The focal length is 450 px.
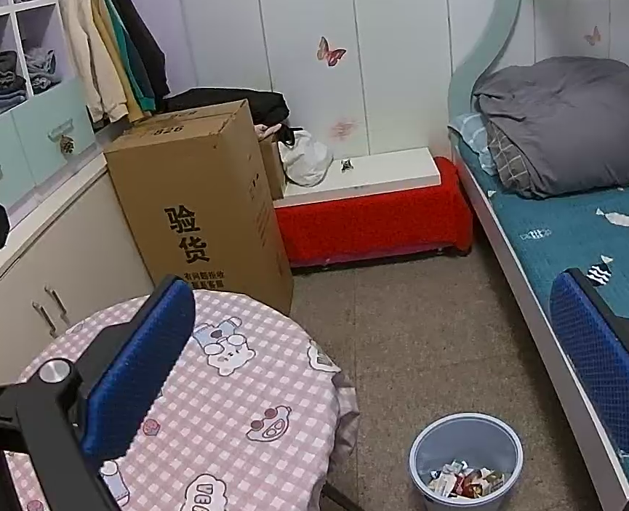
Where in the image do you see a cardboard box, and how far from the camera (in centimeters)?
(203,202), 140.1 centimeters

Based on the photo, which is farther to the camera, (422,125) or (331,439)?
(422,125)

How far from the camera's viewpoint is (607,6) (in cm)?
149.0

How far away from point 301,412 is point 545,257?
34.20 inches

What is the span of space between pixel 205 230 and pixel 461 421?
0.97 m

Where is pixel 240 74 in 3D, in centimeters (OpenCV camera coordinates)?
(-34.4, -78.3, 185.4)

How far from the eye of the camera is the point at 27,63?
3.719ft

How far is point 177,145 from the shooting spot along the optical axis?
4.207ft

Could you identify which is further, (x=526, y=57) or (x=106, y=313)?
(x=526, y=57)

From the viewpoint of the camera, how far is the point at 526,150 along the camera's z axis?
1299 millimetres

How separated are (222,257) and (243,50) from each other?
92.6 cm

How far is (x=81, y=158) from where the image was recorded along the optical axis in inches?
54.09

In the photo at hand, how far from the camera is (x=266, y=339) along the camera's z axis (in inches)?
27.80

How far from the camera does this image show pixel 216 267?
61.09 inches

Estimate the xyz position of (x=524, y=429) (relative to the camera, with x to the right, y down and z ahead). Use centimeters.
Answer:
(58.4, 54.8, 115.6)

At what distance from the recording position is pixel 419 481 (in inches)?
34.14

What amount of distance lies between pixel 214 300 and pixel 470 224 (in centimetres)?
130.7

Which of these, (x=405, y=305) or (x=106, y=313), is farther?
(x=405, y=305)
